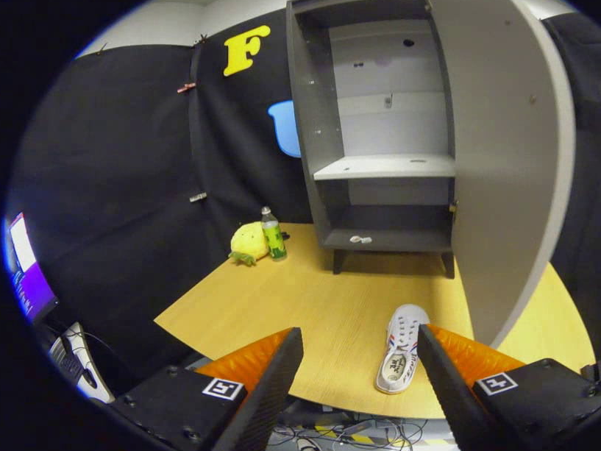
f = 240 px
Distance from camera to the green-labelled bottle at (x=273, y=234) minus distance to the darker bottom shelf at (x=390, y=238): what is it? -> 8.1 in
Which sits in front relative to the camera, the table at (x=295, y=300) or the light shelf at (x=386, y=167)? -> the light shelf
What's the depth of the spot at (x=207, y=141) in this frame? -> 42.3 in
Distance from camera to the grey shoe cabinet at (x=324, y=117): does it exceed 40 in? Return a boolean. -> false
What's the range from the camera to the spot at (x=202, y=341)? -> 20.9 in
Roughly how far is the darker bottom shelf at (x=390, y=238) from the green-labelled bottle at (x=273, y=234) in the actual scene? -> 14.9 in
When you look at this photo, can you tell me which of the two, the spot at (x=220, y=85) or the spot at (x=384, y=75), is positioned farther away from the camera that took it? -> the spot at (x=220, y=85)
